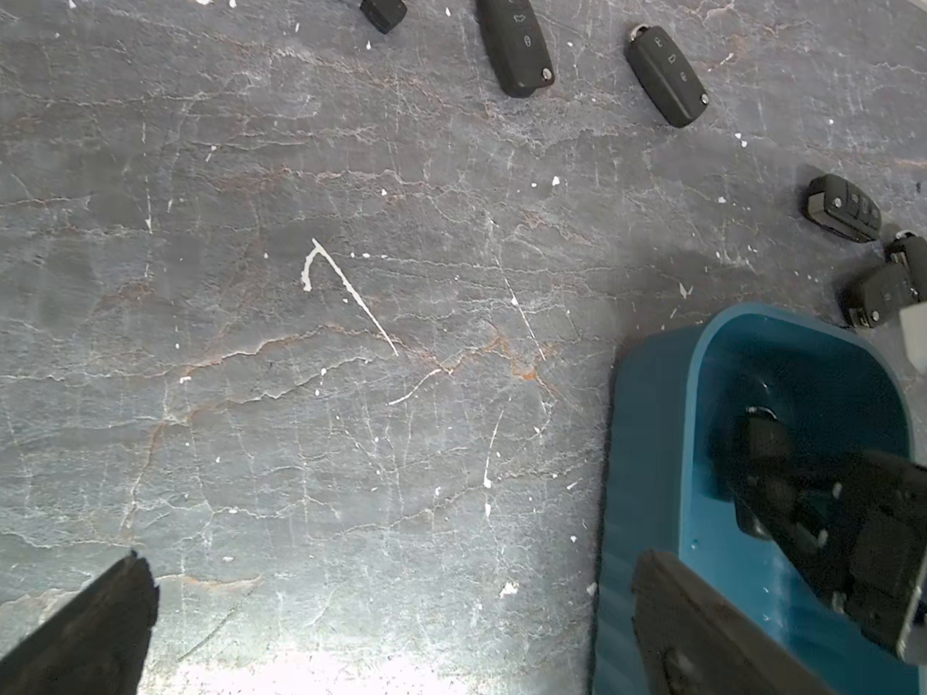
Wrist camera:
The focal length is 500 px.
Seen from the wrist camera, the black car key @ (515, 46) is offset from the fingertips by 7 centimetres to the right.
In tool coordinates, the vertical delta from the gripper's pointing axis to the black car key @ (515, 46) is 8 centimetres up.
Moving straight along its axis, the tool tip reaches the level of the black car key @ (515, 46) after 26 centimetres.
